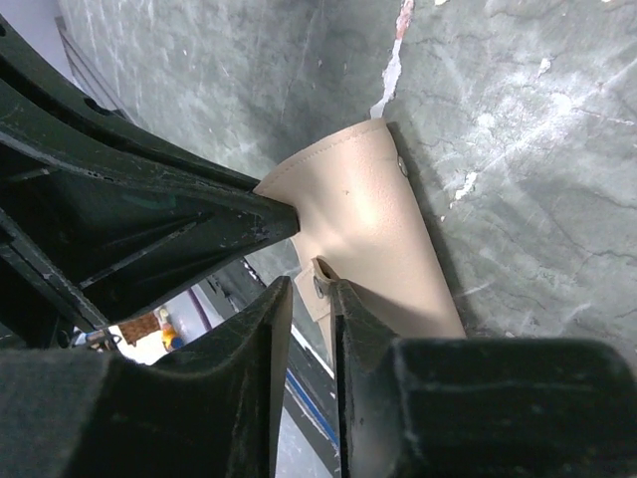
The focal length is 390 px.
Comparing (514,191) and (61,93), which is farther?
(61,93)

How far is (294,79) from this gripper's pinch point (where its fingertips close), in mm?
78

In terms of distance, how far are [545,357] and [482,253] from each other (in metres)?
0.08

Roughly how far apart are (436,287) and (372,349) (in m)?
0.05

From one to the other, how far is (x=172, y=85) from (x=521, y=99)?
0.24m

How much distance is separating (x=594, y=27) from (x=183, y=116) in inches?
9.69

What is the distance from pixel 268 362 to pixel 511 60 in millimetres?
84

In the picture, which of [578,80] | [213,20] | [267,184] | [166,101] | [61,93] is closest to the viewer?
[578,80]

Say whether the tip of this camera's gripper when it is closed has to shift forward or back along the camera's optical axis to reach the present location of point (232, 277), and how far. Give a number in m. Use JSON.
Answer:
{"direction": "forward", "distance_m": 0.164}

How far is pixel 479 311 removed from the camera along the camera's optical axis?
0.12 m

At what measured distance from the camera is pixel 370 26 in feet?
0.37

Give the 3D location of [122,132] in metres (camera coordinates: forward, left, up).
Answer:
(0.129, 0.067, 0.034)

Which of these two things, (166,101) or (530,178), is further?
(166,101)

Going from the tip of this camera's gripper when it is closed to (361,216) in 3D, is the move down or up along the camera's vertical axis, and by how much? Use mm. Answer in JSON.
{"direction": "up", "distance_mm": 23}

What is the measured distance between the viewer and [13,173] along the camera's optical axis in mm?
104

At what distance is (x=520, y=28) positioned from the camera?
0.269 feet

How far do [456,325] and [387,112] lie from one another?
0.231ft

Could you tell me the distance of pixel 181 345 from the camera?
2.326 ft

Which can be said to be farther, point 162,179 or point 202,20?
point 202,20

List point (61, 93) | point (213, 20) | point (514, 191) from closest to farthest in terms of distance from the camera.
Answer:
point (514, 191)
point (61, 93)
point (213, 20)

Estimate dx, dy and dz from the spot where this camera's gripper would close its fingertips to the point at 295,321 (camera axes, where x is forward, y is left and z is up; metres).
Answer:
(0.099, 0.016, -0.037)

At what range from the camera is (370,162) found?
0.12 m

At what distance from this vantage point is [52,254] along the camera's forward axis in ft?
0.38

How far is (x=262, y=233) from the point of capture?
6.02 inches

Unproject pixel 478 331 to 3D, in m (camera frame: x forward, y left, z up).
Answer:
(0.126, -0.049, -0.031)

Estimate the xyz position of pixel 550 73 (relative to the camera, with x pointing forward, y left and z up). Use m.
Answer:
(0.081, -0.047, 0.034)

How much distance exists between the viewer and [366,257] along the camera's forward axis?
0.13 metres
